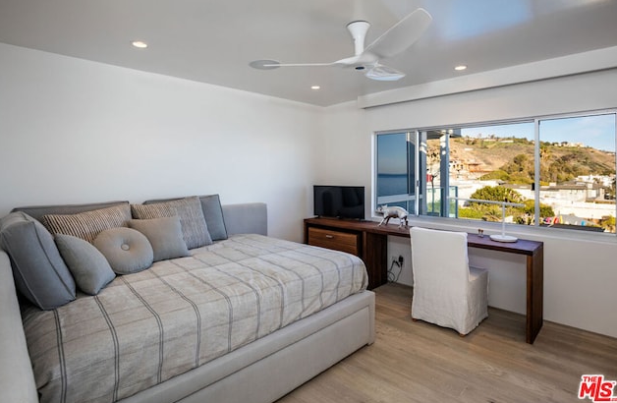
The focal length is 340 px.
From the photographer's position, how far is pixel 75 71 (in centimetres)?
296

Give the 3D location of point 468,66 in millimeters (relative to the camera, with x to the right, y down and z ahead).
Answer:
(1514, -1281, 3243)

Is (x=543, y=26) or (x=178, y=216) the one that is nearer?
(x=543, y=26)

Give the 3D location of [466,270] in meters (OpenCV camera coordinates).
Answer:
(1.33, 0.59, 2.89)

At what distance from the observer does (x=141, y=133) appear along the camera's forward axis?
3379 millimetres

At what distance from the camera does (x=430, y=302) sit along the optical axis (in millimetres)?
3128

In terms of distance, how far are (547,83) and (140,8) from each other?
133 inches

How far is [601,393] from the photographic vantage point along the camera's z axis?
2.18m

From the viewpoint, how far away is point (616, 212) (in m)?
2.91

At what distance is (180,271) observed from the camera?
245cm

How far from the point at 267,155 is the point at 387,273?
7.21 ft

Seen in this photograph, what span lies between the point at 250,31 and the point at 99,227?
1.85 meters

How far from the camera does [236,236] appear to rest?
3.77 metres

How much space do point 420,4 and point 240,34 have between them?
125 cm

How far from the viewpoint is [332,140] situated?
16.7 ft

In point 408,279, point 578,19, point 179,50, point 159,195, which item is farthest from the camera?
point 408,279

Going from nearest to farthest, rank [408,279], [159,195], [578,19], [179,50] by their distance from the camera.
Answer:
[578,19]
[179,50]
[159,195]
[408,279]

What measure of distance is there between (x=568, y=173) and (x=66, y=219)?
4.30 m

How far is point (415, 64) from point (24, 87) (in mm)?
3298

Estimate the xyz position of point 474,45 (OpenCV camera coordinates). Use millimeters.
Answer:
(1311, -1233, 2709)

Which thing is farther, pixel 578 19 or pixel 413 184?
pixel 413 184

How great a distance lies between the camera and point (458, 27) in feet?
7.68
